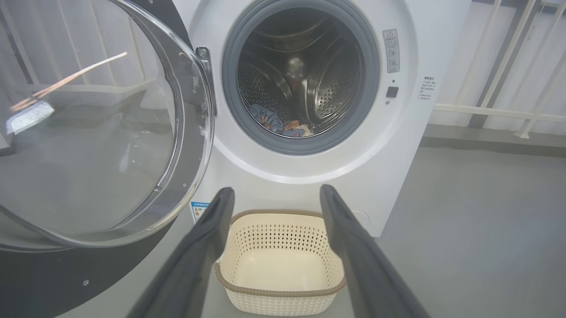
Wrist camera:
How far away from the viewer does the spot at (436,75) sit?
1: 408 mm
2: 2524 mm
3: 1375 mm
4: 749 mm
1: 408 mm
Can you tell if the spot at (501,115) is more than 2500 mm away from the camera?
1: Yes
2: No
2: No
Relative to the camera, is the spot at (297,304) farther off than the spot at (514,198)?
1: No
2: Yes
1: No
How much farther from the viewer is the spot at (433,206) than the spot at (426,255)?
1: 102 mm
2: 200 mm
2: 200 mm
